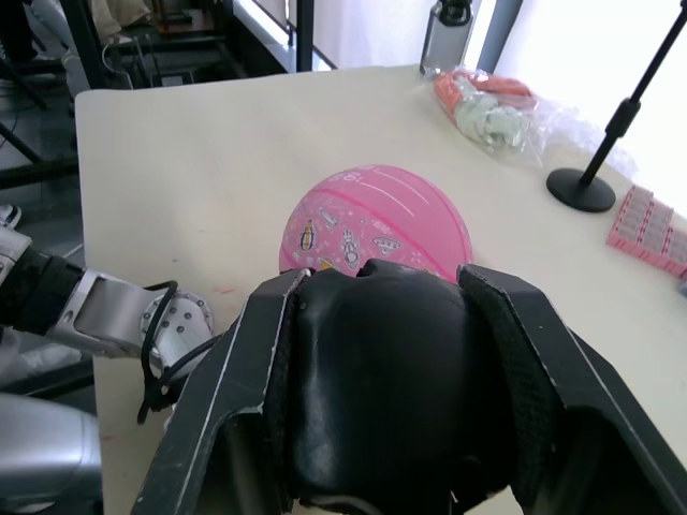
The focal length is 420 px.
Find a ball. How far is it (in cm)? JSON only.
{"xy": [380, 211], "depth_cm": 32.9}
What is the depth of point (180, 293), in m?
0.34
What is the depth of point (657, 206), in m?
0.63
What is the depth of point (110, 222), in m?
0.52
